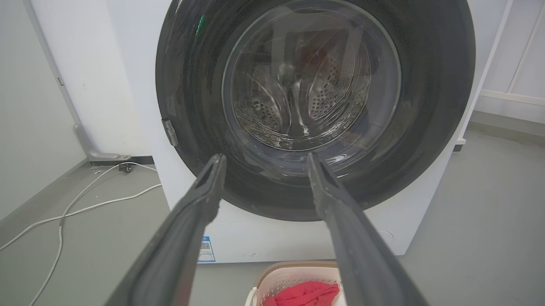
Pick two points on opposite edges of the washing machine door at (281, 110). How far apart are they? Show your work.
Actual span ≈ 48.9 cm
Opposite edges: (159, 110), (463, 110)
Span in the image = 463 − 159 = 304 px
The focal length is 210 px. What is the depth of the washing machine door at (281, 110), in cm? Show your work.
Depth = focal length × actual span ÷ span in the image = 210 × 48.9 ÷ 304 = 33.8 cm
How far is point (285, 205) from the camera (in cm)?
42.6
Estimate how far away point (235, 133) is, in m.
0.406
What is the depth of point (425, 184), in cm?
45.3
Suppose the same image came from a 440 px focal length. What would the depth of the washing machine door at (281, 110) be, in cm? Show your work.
Depth = focal length × actual span ÷ span in the image = 440 × 48.9 ÷ 304 = 70.8 cm
